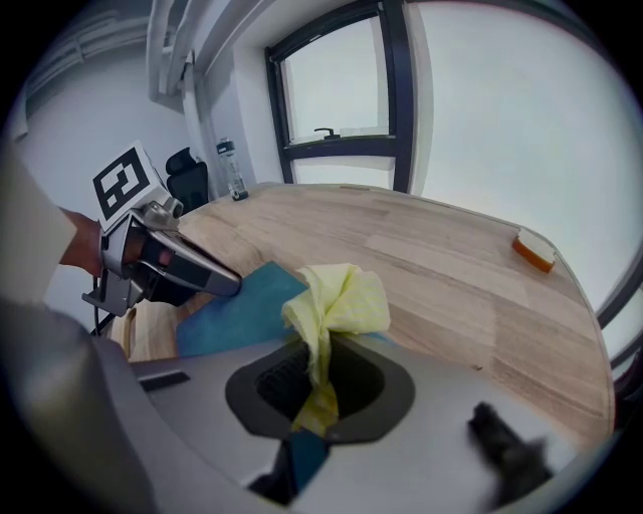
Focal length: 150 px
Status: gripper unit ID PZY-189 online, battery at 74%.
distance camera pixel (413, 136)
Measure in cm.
50.4 centimeters

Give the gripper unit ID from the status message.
The gripper unit ID is PZY-189.

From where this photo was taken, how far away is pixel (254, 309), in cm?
13.9 centimeters

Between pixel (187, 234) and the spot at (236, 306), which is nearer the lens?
the spot at (236, 306)

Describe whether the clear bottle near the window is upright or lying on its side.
The clear bottle is standing upright.

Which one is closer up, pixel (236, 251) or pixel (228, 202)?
pixel (236, 251)

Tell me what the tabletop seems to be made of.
The tabletop seems to be made of wood.

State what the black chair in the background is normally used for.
Sitting on

